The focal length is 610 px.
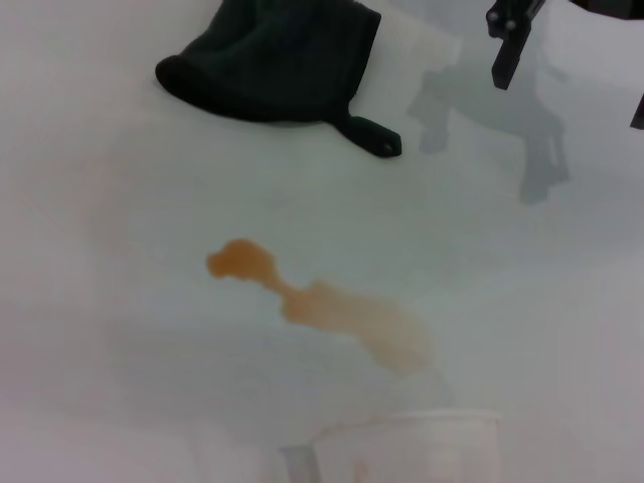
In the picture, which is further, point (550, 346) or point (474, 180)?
point (474, 180)

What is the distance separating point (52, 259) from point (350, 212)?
15.6 cm

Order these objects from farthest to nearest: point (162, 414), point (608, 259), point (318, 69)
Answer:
point (318, 69) → point (608, 259) → point (162, 414)

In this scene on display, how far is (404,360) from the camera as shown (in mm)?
299

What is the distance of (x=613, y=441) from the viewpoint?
0.289m

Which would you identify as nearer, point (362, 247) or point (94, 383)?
point (94, 383)

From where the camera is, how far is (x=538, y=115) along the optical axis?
0.396 m

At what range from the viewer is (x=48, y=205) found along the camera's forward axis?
32.5cm

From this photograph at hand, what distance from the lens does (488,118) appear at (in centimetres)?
39.1

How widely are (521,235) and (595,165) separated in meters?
0.078

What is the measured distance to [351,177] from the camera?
0.355 metres

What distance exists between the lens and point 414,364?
0.299 metres

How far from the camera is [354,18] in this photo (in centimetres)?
39.8

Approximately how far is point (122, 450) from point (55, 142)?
17.8cm

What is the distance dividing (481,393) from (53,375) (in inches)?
7.79

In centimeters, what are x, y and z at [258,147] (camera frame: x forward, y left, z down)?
(35.9, 3.4, -5.7)

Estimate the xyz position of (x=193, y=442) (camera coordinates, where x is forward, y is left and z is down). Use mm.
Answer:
(270, 53, 87)

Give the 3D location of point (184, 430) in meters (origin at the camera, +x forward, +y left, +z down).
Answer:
(0.272, 0.058, 0.082)

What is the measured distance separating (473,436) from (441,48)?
261mm

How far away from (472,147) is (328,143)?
0.089m

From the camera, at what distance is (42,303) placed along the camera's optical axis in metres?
0.296

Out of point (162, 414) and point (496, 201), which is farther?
point (496, 201)

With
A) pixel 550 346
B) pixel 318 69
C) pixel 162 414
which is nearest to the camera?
pixel 162 414
